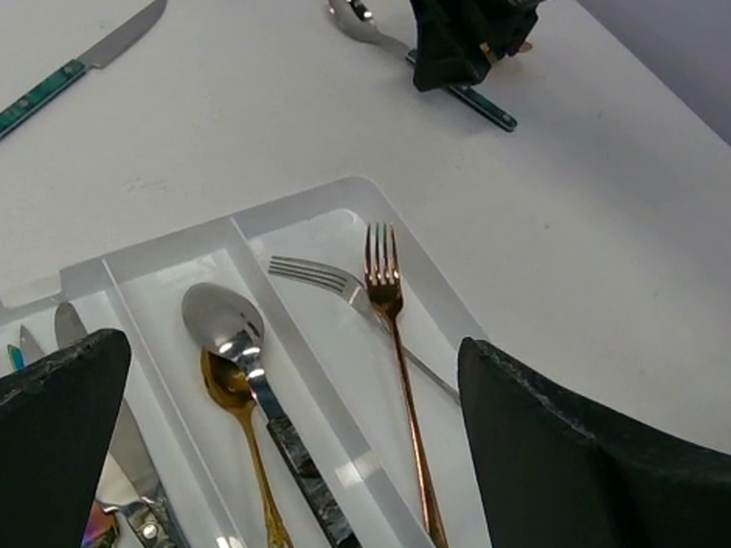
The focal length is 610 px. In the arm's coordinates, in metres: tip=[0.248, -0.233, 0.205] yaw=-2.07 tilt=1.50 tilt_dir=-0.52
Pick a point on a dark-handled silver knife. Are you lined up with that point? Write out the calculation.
Dark-handled silver knife: at (149, 516)
Going straight down, the gripper lands at: (204, 531)
Gap right in the image ≈ -0.027 m
Gap up in the image ≈ 0.004 m
Image right, in the arm's axes = (cos(yaw), sin(yaw)) = (cos(-2.07), sin(-2.07)) = (-0.479, -0.878)
Image up, in the arm's axes = (-sin(yaw), cos(yaw)) = (0.878, -0.479)
Move = gap right × image right + gap up × image up = -0.027 × (-0.479, -0.878) + 0.004 × (0.878, -0.479) = (0.016, 0.022) m
Target = tip + move = (0.248, -0.233) + (0.016, 0.022) = (0.264, -0.211) m
Length of the move = √(0.016² + 0.022²) = 0.027 m
Lined up (within 0.02 m)? 0.027 ≥ 0.02, so no
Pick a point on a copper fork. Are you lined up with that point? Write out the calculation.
Copper fork: at (384, 287)
Going straight down, the gripper lands at: (204, 531)
Gap right in the image ≈ 0.094 m
Gap up in the image ≈ 0.146 m
Image right, in the arm's axes = (cos(yaw), sin(yaw)) = (cos(-2.07), sin(-2.07)) = (-0.479, -0.878)
Image up, in the arm's axes = (-sin(yaw), cos(yaw)) = (0.878, -0.479)
Move = gap right × image right + gap up × image up = 0.094 × (-0.479, -0.878) + 0.146 × (0.878, -0.479) = (0.083, -0.152) m
Target = tip + move = (0.248, -0.233) + (0.083, -0.152) = (0.331, -0.385) m
Length of the move = √(0.083² + (-0.152)²) = 0.173 m
Lined up (within 0.02 m)? 0.173 ≥ 0.02, so no
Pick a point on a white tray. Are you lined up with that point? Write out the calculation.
White tray: at (332, 370)
Going straight down, the gripper lands at: (204, 531)
Gap right in the image ≈ 0.066 m
Gap up in the image ≈ 0.095 m
Image right, in the arm's axes = (cos(yaw), sin(yaw)) = (cos(-2.07), sin(-2.07)) = (-0.479, -0.878)
Image up, in the arm's axes = (-sin(yaw), cos(yaw)) = (0.878, -0.479)
Move = gap right × image right + gap up × image up = 0.066 × (-0.479, -0.878) + 0.095 × (0.878, -0.479) = (0.052, -0.103) m
Target = tip + move = (0.248, -0.233) + (0.052, -0.103) = (0.300, -0.336) m
Length of the move = √(0.052² + (-0.103)²) = 0.115 m
Lined up (within 0.02 m)? 0.115 ≥ 0.02, so no
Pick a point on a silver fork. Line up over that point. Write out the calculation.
Silver fork: at (318, 275)
Going straight down, the gripper lands at: (204, 531)
Gap right in the image ≈ 0.056 m
Gap up in the image ≈ 0.160 m
Image right, in the arm's axes = (cos(yaw), sin(yaw)) = (cos(-2.07), sin(-2.07)) = (-0.479, -0.878)
Image up, in the arm's axes = (-sin(yaw), cos(yaw)) = (0.878, -0.479)
Move = gap right × image right + gap up × image up = 0.056 × (-0.479, -0.878) + 0.160 × (0.878, -0.479) = (0.114, -0.126) m
Target = tip + move = (0.248, -0.233) + (0.114, -0.126) = (0.362, -0.359) m
Length of the move = √(0.114² + (-0.126)²) = 0.170 m
Lined up already (within 0.02 m)? 0.170 ≥ 0.02, so no
